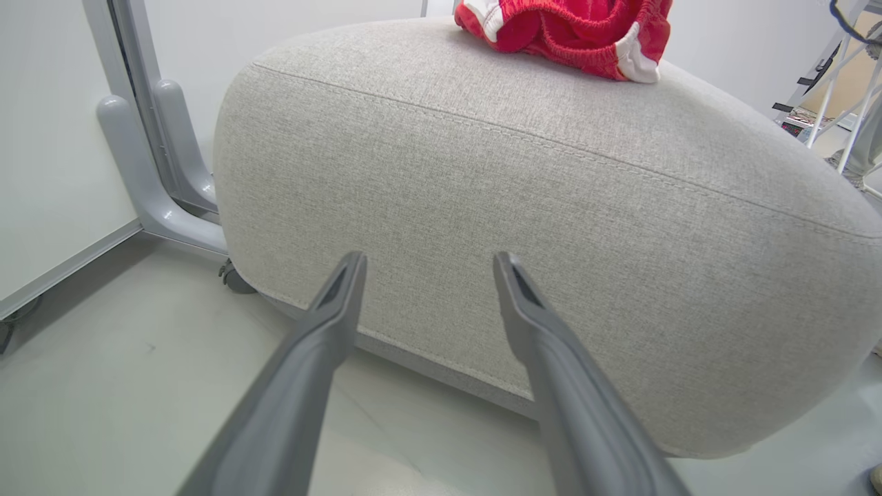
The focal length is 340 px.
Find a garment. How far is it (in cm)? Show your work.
Pixel: (601, 36)
Edge pixels: (486, 41), (666, 41)
Apparent size = 666 - 486 = 180 px
True size ~ 13.2 cm
Depth = focal length * true size / apparent size = 340 * 13.2 / 180 = 24.9 cm
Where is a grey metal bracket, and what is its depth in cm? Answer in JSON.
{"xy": [169, 222], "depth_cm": 47.0}
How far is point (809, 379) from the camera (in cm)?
20.7
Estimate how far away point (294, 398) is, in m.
0.06
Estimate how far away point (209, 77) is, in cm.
51.1
